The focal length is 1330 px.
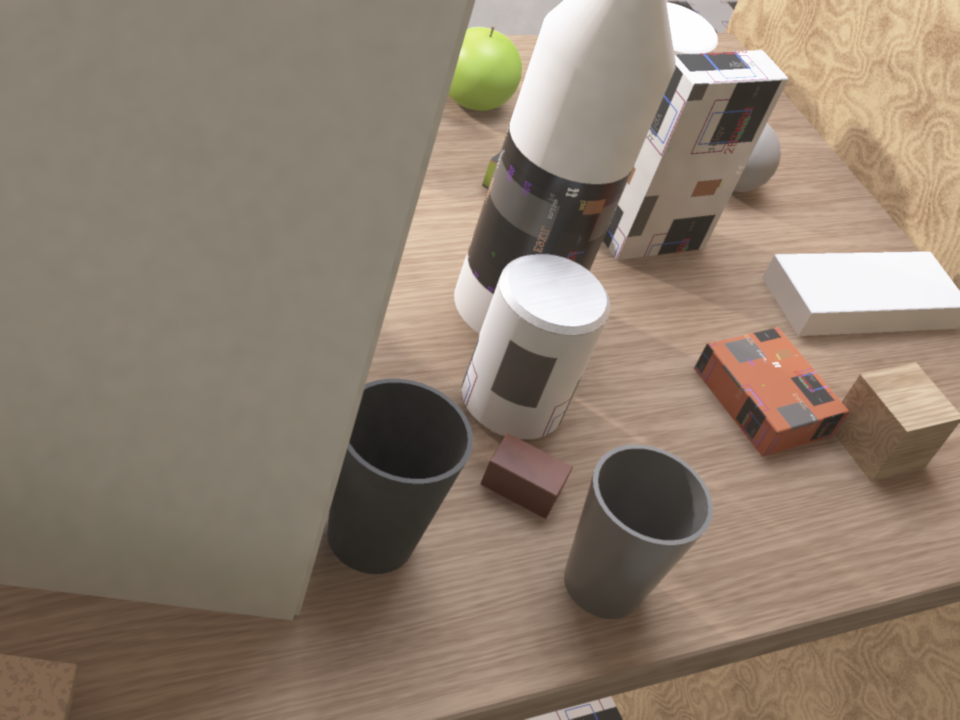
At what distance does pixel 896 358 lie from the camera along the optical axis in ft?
3.513

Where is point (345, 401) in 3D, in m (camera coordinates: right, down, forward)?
(-0.064, 0.020, 0.628)

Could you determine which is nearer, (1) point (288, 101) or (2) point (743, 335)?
(1) point (288, 101)

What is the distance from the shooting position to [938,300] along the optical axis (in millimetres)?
1094

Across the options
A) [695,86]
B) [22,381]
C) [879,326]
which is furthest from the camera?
[879,326]

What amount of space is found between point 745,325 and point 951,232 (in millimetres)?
239

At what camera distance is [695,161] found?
1014mm

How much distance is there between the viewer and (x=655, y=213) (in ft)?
3.416

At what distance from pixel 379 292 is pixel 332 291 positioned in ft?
0.067

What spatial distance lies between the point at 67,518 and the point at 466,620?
9.47 inches

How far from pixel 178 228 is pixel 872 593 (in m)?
0.554

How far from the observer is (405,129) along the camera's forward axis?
0.518 m

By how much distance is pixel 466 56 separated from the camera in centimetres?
111.6

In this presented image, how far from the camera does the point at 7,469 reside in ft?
2.158

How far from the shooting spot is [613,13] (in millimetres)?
794

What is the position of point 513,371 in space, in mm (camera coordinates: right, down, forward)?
(22, 7, 854)

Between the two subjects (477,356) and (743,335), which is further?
(743,335)

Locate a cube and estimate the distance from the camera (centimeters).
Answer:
(895, 421), 93.1 centimeters
